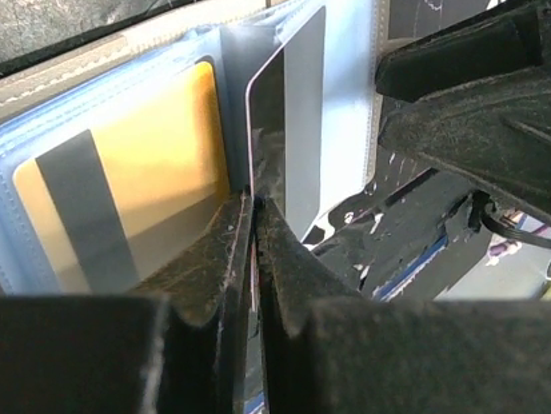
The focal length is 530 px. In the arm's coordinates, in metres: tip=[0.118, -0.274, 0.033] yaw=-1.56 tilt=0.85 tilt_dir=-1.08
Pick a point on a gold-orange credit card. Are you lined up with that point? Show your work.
Gold-orange credit card: at (126, 194)
Going straight down, the gripper lands at: (208, 179)
Error right in the picture ~ -0.036 m
Error up in the picture ~ 0.020 m (as if seen from straight overhead; perspective puts the point's pixel below the landing spot)
Picture right, in the arm's axes = (cos(yaw), sin(yaw)) = (cos(-1.56), sin(-1.56)) = (0.011, -1.000)
Picture up, in the arm's axes = (-sin(yaw), cos(yaw)) = (1.000, 0.011)
Move = error right * picture right + error up * picture up = -0.036 * (0.011, -1.000) + 0.020 * (1.000, 0.011) = (0.020, 0.036) m
Target = tip + move = (0.118, -0.274) + (0.020, 0.036) = (0.138, -0.238) m
Distance to move = sqrt(0.020**2 + 0.036**2) = 0.041 m
Lined up (within 0.02 m)? 0.041 >= 0.02, so no
